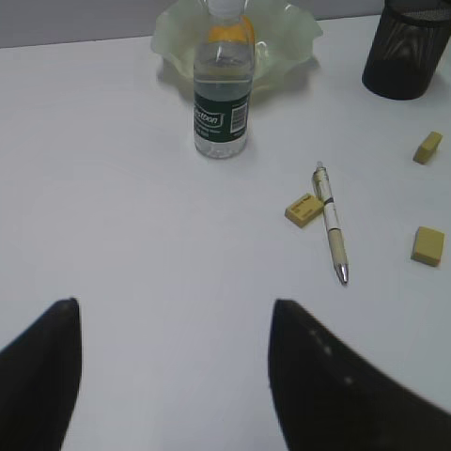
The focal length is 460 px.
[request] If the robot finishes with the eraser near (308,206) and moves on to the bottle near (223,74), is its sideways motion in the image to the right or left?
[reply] left
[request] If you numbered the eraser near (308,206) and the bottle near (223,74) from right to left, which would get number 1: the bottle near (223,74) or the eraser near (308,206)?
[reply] the eraser
